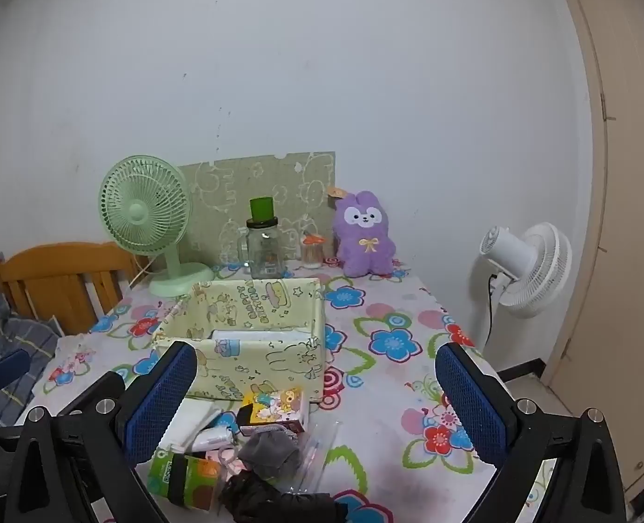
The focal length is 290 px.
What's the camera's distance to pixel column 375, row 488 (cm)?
~19.9 centimeters

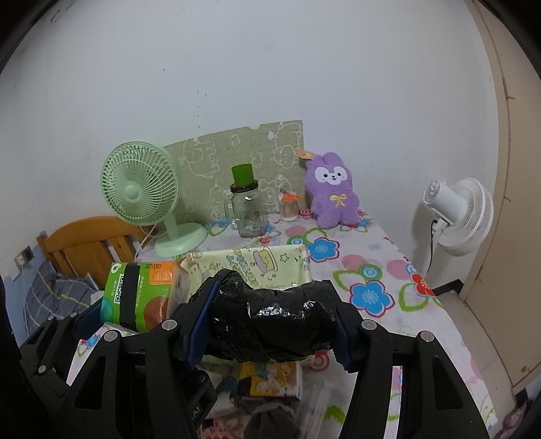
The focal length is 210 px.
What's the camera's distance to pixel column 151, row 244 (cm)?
~59.7 centimeters

